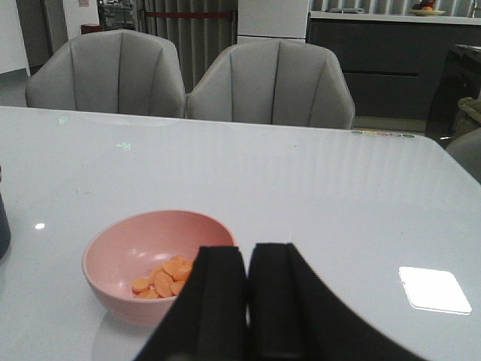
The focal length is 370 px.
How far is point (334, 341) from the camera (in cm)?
6.9
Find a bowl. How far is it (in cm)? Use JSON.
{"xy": [122, 253], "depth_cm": 37.9}
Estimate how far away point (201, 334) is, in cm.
7.5
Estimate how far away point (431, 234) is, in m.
0.487
